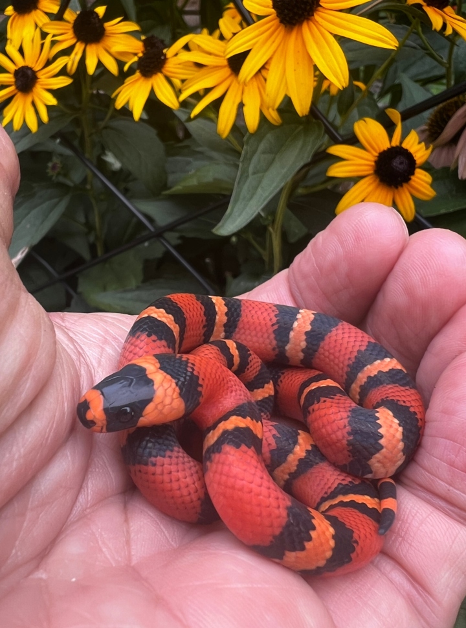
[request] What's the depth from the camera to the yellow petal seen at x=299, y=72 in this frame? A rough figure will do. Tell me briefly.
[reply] It's 30 cm away.
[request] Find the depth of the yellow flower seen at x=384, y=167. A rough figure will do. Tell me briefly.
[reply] Somewhere near 34 cm.
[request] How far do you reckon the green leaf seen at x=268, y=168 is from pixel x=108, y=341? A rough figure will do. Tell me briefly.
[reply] About 10 cm apart.
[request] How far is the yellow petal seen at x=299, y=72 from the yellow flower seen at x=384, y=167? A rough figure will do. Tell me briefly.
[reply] Straight line: 7 cm.
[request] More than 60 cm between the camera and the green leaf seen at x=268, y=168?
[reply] Nope.
